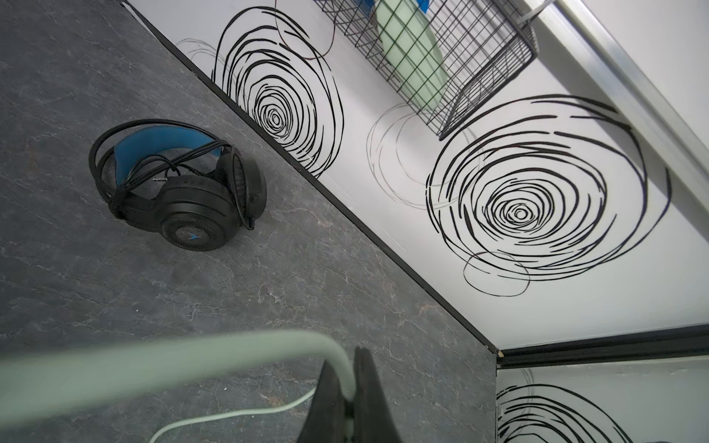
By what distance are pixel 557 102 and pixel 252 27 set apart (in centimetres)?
50.4

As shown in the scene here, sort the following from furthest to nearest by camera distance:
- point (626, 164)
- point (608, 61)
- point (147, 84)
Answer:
1. point (147, 84)
2. point (626, 164)
3. point (608, 61)

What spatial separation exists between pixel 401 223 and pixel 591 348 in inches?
16.91

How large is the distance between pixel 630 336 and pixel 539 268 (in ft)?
0.62

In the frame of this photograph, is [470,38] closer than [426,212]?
Yes

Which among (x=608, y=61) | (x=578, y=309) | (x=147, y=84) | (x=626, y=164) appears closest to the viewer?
(x=608, y=61)

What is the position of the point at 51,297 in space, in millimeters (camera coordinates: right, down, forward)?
(-316, 78, 265)

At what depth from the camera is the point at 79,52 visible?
1.321 feet

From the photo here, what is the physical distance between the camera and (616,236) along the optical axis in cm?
37.9

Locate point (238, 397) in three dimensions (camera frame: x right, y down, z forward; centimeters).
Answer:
(-13.4, 20.6, 30.7)

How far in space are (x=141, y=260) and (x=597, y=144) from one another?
61.6cm

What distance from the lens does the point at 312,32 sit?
0.42 metres

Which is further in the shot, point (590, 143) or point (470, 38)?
point (590, 143)

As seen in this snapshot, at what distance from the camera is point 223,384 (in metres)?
0.30

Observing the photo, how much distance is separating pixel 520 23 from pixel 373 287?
1.372ft

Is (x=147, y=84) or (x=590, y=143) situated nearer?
(x=590, y=143)

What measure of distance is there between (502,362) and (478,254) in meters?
0.30

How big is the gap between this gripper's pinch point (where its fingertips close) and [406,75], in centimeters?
21.3

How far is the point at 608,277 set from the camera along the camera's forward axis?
41.7 centimetres

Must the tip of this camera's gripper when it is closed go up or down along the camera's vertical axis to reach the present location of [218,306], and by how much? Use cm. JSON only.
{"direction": "down", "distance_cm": 6.1}

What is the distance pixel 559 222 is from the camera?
15.97 inches

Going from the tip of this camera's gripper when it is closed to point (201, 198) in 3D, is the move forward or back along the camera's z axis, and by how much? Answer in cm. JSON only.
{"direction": "forward", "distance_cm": 20.3}

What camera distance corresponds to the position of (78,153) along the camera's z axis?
1.112 feet

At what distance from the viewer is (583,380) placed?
19.05 inches

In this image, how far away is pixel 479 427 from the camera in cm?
47.1

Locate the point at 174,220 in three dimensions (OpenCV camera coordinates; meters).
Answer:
(-0.203, 0.001, 0.293)

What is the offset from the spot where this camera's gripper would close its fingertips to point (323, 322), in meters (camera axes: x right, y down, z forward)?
(-0.037, 0.107, 0.313)
